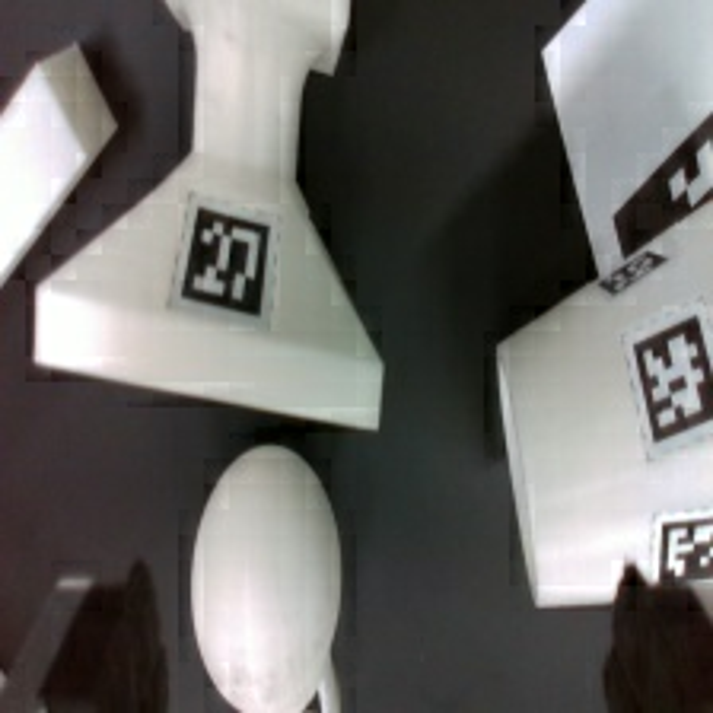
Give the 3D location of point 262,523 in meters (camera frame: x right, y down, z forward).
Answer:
(-0.036, 0.035, 0.181)

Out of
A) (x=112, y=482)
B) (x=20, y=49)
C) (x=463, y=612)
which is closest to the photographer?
(x=20, y=49)

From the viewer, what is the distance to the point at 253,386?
5.03 inches

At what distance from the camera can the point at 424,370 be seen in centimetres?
22.7

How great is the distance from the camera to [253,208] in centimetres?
14.6

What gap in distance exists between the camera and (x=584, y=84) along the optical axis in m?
0.202

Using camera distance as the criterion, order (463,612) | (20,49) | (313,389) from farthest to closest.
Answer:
1. (463,612)
2. (20,49)
3. (313,389)

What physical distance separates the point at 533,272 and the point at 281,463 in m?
0.117

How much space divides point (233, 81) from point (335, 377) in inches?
2.34

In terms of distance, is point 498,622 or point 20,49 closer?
point 20,49

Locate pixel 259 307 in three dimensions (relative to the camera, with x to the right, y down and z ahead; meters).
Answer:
(-0.027, -0.006, 0.132)

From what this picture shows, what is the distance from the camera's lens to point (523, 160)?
208mm

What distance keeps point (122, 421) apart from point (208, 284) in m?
0.115

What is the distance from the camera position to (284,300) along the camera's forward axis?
0.134 m

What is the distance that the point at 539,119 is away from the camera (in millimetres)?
204

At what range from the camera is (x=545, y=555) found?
0.596 ft

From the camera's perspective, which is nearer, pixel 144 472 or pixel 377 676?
pixel 144 472

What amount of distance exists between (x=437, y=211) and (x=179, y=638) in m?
0.172

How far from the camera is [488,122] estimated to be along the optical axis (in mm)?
203

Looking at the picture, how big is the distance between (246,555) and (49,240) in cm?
10.8

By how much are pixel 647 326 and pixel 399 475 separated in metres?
0.110

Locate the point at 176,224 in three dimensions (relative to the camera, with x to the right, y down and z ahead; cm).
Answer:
(-5.0, -1.9, 13.7)

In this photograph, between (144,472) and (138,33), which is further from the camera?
(144,472)
